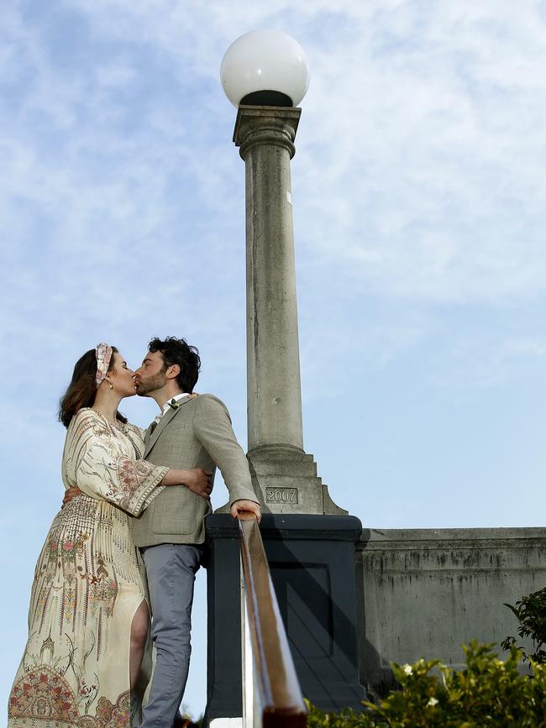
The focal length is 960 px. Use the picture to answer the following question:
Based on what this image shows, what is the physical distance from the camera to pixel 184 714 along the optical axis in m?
4.77

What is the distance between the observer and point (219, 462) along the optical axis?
4348mm

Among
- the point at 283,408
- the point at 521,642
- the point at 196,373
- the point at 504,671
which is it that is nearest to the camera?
the point at 504,671

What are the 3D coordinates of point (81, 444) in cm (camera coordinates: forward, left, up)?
(451, 90, -38)

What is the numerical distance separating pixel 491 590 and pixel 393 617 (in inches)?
28.2

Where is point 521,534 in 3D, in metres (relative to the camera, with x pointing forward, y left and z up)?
(6.70, -1.73, -1.19)

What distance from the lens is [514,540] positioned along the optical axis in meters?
6.68

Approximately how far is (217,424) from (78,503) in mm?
736

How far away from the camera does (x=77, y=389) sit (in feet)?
15.8

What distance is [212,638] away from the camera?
173 inches

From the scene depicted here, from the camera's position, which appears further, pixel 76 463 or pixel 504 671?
pixel 76 463

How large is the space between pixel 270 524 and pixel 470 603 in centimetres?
263

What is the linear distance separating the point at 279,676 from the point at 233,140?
286 inches

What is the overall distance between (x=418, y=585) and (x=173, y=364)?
2.68 metres

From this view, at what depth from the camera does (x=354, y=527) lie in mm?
4523

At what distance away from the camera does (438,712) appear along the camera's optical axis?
2.61 metres

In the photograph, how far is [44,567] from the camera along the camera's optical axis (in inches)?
170

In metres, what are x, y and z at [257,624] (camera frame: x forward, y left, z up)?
(2.31, 0.04, -0.63)

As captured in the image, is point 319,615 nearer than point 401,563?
Yes

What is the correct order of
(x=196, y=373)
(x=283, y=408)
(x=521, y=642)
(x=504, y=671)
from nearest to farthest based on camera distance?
(x=504, y=671) → (x=196, y=373) → (x=521, y=642) → (x=283, y=408)

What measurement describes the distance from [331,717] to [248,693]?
0.47m

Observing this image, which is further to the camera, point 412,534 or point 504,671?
point 412,534

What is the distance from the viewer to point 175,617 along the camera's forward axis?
4102 millimetres
